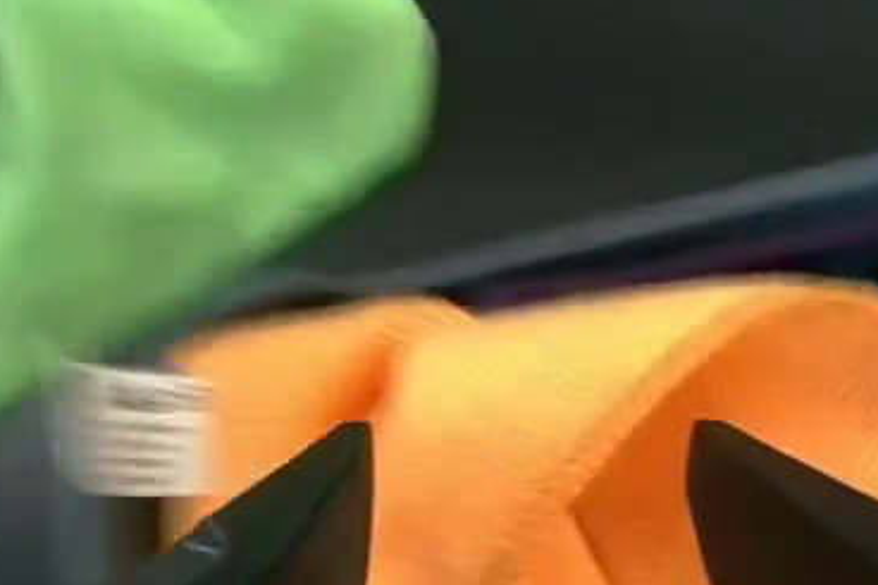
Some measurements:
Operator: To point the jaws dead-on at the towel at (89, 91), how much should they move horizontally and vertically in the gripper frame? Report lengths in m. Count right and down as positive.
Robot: [-0.125, -0.044]
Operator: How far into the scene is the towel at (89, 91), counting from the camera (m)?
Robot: 0.224
